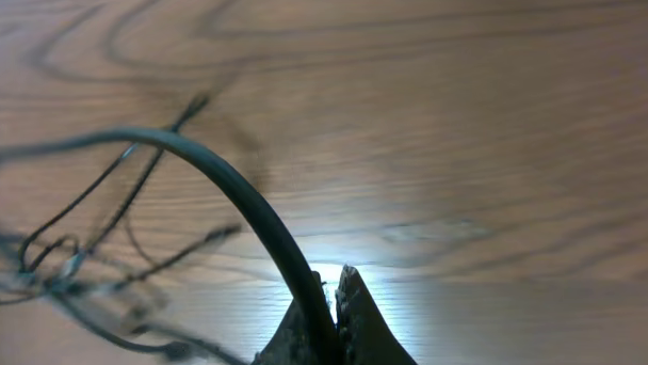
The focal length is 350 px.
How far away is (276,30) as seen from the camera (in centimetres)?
30.0

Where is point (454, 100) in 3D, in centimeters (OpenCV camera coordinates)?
(10.5, -6.6, 27.7)

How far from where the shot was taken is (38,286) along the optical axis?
1.296ft

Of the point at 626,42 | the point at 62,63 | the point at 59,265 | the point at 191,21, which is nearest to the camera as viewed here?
the point at 626,42

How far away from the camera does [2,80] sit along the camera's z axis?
371mm

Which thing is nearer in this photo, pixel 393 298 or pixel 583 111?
pixel 583 111

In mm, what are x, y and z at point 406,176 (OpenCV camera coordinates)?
(70, -5, 293)

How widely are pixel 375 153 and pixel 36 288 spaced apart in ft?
1.37

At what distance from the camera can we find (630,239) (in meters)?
0.26

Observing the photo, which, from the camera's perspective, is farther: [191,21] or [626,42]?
[191,21]

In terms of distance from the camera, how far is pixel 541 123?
26.6cm

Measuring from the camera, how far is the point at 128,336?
14.82 inches

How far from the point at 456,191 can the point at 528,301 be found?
107 millimetres

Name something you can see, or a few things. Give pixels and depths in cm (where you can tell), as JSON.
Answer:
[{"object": "knot", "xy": [61, 279], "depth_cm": 38.7}, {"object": "black cable", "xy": [231, 181]}]

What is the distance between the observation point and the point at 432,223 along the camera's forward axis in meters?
0.29

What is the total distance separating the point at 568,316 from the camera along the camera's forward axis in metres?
0.28

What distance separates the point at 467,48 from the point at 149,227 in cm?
33.9

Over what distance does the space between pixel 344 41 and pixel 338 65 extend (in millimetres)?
21
